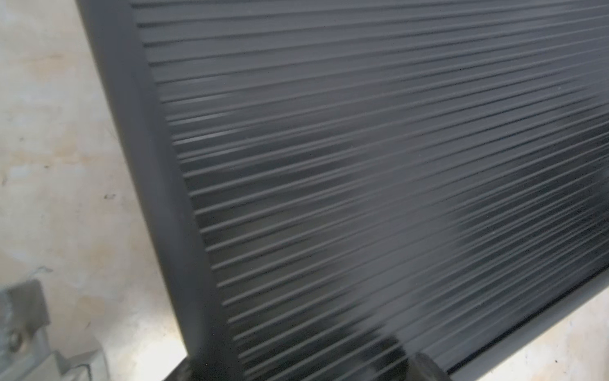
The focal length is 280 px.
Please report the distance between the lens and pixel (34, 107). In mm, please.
Approximately 112 mm.
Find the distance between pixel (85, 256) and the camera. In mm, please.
Maybe 112 mm.
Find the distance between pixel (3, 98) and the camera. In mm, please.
I'd estimate 109 mm.
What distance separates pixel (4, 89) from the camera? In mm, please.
Roughly 109 mm.
